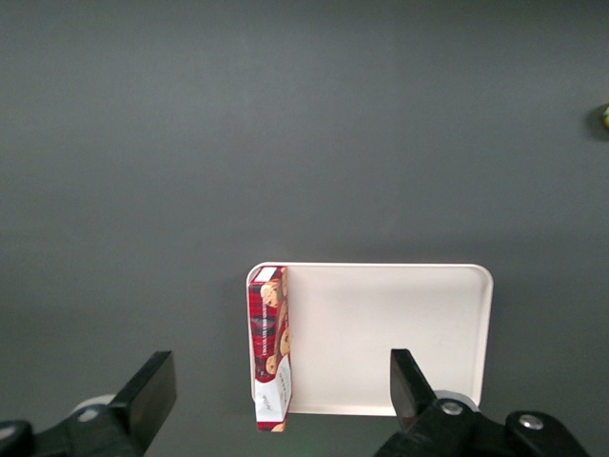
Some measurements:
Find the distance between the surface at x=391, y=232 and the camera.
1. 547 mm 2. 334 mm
1. 547 mm

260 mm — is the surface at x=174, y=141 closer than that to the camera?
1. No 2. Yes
1. No

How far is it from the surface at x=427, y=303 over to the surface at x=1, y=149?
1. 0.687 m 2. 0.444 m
1. 0.687 m

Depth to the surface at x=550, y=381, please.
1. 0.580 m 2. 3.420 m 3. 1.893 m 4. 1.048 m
1. 0.580 m

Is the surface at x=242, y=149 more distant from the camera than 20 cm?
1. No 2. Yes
2. Yes

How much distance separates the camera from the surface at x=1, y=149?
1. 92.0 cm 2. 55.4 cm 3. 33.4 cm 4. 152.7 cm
2. 55.4 cm

